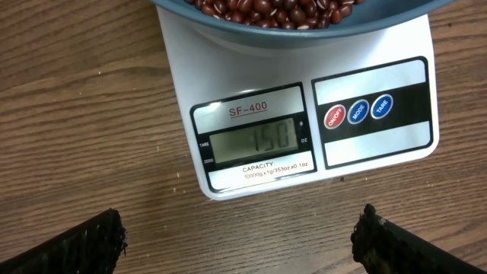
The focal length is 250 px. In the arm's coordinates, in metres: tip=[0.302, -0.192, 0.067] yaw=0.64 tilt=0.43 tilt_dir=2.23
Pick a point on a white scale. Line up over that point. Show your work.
White scale: pixel (312, 113)
Where the gripper would land: (243, 188)
Error right in the picture ~ 0.040 m
Error up in the picture ~ 0.047 m
Picture right, in the arm's axes = (cos(yaw), sin(yaw)) = (cos(0.64), sin(0.64)) = (0.802, 0.597)
Picture up, in the arm's axes = (-sin(yaw), cos(yaw)) = (-0.597, 0.802)
Move = error right * picture right + error up * picture up = 0.040 * (0.802, 0.597) + 0.047 * (-0.597, 0.802) = (0.004, 0.062) m
Goal = tip + move = (0.302, -0.192) + (0.004, 0.062) = (0.306, -0.130) m
Length of the move = sqrt(0.004**2 + 0.062**2) = 0.062 m
Lined up to begin with (within 0.02 m)? 0.062 >= 0.02, so no
